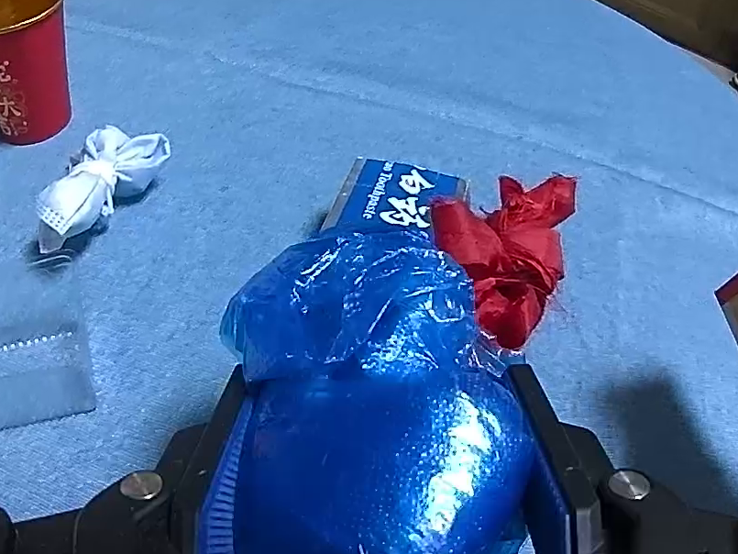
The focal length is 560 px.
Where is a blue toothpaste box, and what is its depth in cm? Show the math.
Pixel: (386, 194)
Edges: (337, 194), (467, 194)
Apparent size = 467 - 337 = 130 px
True size ~ 6.0 cm
Depth = focal length * true size / apparent size = 560 * 6.0 / 130 = 25.8 cm
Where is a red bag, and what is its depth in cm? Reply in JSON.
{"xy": [493, 256], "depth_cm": 20.2}
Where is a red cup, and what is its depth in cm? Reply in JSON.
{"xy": [14, 28], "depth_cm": 24.2}
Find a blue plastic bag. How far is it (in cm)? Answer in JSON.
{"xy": [386, 455], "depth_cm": 8.1}
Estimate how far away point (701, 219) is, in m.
0.338
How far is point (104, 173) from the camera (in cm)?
24.8
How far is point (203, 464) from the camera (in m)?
0.080
